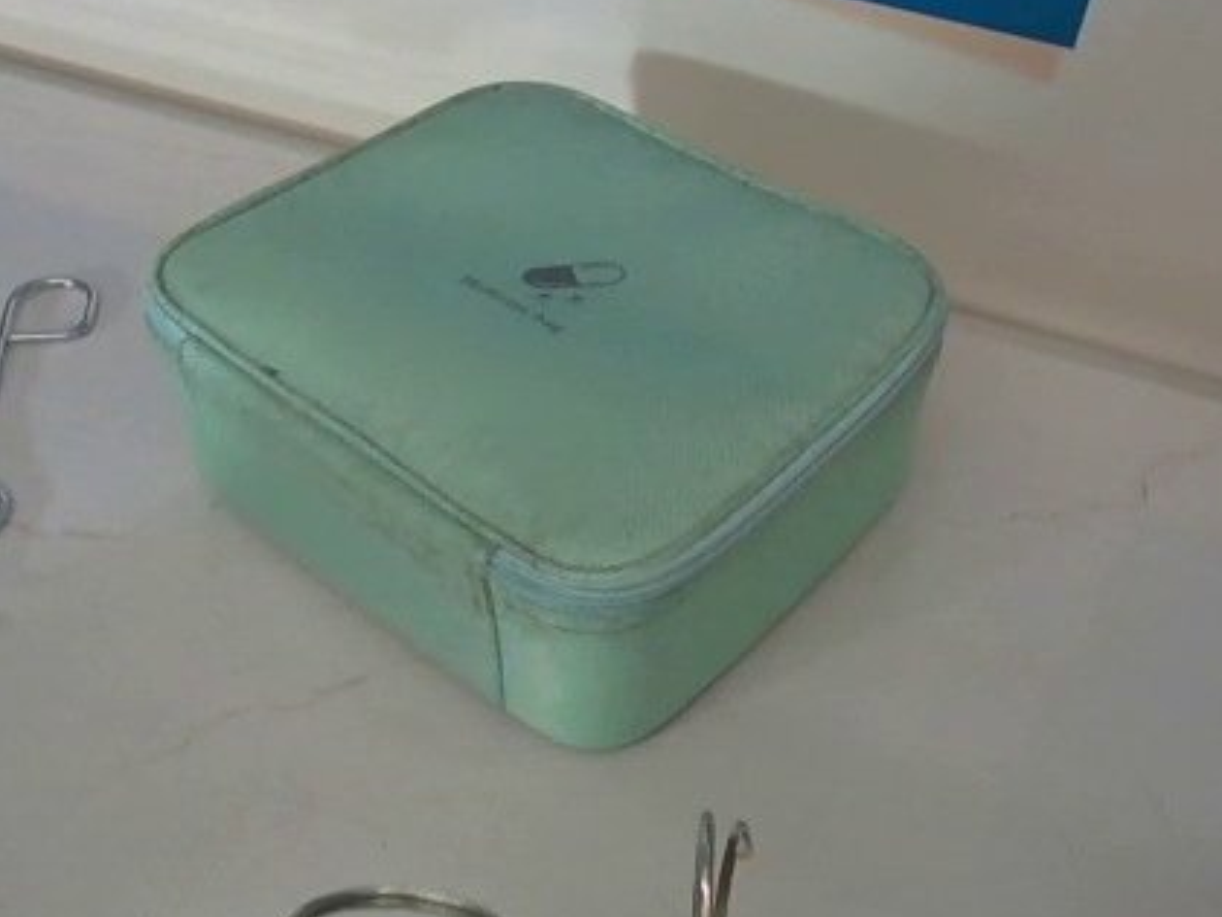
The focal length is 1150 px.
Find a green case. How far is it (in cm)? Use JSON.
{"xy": [548, 379], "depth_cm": 39.4}
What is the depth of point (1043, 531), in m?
0.492
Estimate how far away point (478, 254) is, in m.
0.442
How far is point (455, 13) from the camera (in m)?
0.592
